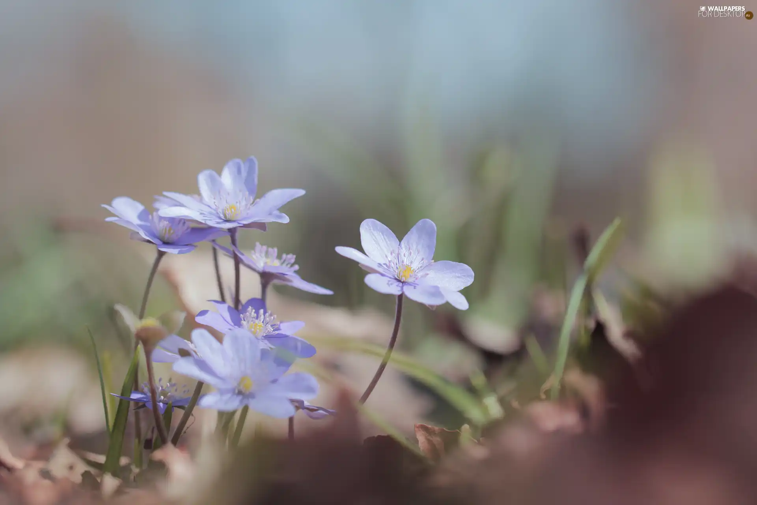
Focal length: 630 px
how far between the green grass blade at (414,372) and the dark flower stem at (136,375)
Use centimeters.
5.6 cm or so.

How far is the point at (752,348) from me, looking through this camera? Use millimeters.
85 mm.

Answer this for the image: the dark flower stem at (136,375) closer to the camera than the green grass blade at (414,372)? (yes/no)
yes

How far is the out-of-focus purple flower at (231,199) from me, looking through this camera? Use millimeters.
Estimated at 112 mm.

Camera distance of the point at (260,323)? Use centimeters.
I'd estimate 10.5 cm.

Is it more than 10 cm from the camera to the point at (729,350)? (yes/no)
no

